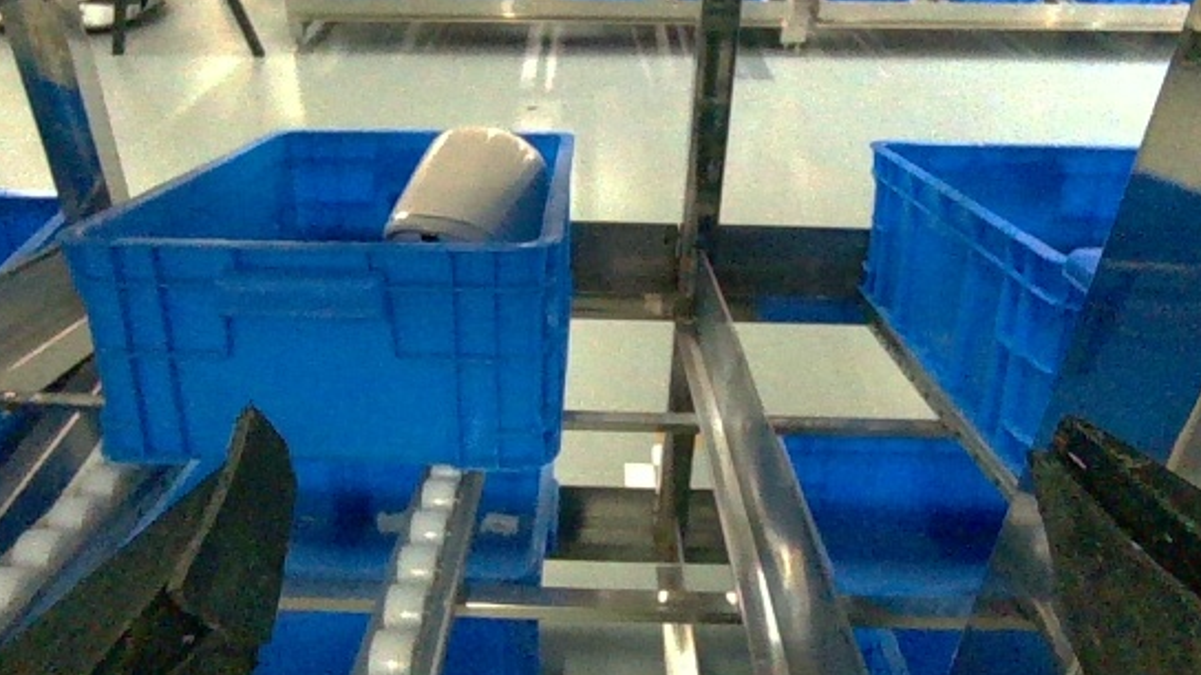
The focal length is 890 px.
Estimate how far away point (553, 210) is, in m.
0.64
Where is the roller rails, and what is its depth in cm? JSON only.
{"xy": [407, 620], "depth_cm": 48.2}
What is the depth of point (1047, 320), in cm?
56.8
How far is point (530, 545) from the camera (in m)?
0.88
